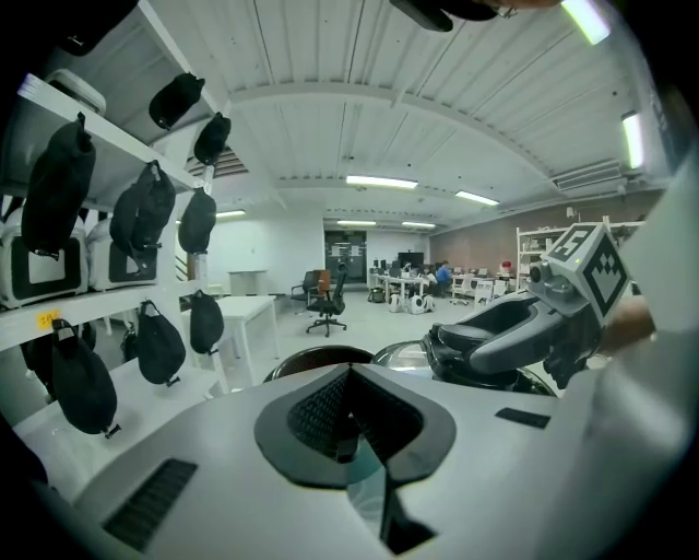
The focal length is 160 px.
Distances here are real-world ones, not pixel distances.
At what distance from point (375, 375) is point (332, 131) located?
2.68m

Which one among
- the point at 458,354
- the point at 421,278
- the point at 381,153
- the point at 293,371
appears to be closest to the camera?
the point at 458,354

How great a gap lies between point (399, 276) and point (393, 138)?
318.2 centimetres

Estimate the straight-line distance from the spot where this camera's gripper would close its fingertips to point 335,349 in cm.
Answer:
30.9

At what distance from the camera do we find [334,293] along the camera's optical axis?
2.63 metres

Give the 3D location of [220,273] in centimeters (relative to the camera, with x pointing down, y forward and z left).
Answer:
(-21.2, 382.7, 343.4)

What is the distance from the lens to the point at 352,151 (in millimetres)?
2218

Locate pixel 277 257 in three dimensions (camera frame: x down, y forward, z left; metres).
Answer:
(-0.643, 4.167, 1.832)

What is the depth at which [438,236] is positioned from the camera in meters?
5.47

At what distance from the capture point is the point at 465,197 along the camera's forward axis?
2.75 meters

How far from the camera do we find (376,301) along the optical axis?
474.6cm

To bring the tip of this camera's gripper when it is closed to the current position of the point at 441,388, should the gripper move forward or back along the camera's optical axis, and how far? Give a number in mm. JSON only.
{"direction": "back", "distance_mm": 51}

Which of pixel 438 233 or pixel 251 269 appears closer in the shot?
pixel 251 269

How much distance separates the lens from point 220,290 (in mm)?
3679

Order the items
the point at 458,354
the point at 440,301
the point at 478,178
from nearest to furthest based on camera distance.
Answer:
the point at 458,354 → the point at 478,178 → the point at 440,301

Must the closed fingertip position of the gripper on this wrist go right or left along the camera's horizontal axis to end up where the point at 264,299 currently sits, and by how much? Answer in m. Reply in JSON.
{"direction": "left", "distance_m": 0.881}

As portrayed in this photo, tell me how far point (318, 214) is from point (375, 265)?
7.323 ft

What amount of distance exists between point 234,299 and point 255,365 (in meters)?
0.80

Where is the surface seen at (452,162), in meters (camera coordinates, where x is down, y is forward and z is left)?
(-2.088, 2.221, -1.844)

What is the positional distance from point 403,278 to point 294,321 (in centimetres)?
285.6

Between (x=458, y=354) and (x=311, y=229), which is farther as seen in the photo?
(x=311, y=229)

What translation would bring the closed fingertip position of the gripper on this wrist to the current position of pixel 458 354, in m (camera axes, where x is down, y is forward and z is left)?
(0.019, 0.028, -0.102)

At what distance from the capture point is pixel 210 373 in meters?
0.58

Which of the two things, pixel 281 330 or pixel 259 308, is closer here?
pixel 259 308

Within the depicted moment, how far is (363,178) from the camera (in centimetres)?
236.6

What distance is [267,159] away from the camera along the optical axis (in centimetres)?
223.5

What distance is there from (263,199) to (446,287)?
5.89 meters
